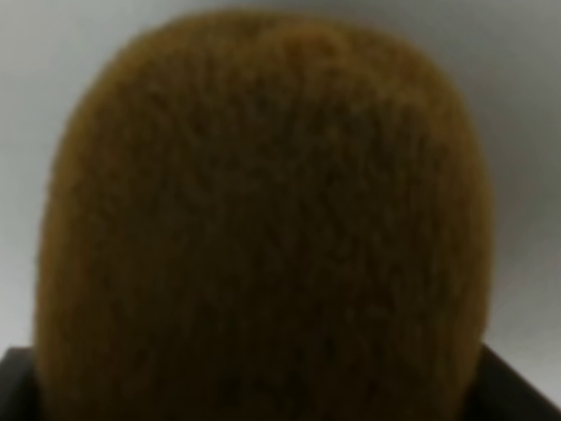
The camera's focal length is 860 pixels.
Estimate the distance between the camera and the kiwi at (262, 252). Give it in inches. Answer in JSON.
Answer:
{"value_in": 3.6}
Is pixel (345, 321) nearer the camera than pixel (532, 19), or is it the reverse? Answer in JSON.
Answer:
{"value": "pixel (345, 321)"}
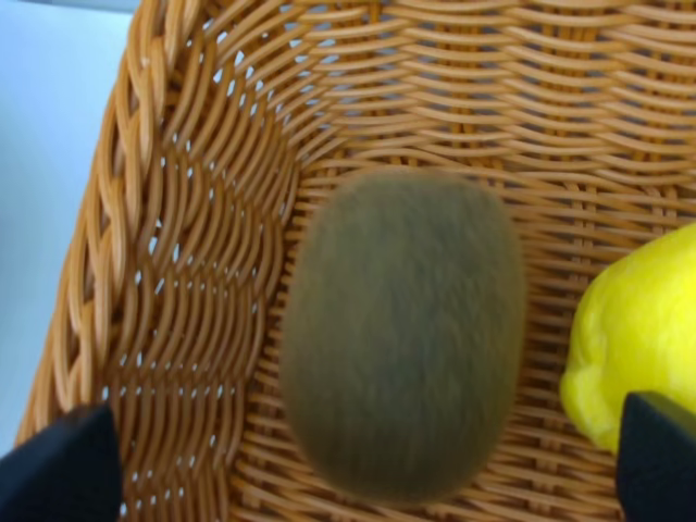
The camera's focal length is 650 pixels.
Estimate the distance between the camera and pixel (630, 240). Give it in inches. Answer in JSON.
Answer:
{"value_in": 7.8}
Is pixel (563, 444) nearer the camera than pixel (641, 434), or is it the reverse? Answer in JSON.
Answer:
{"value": "pixel (641, 434)"}
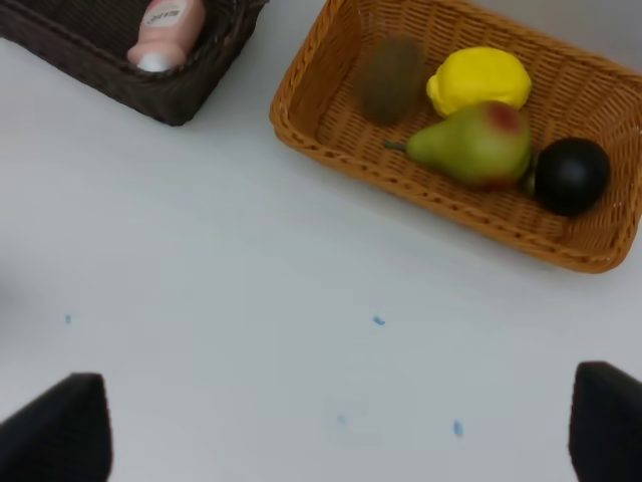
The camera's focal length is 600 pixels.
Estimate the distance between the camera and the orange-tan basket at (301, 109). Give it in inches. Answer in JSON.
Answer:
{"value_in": 20.5}
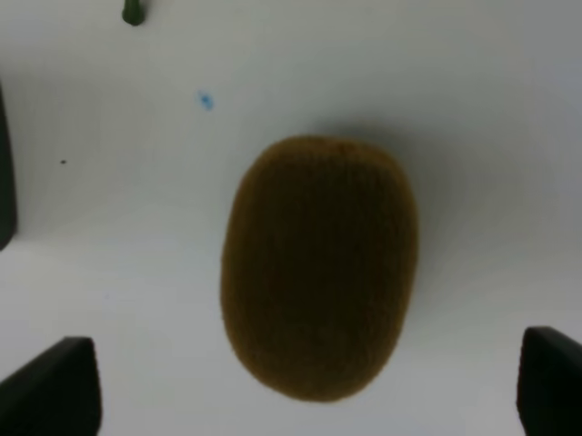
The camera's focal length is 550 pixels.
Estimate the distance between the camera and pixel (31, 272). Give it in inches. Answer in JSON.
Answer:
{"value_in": 8.5}
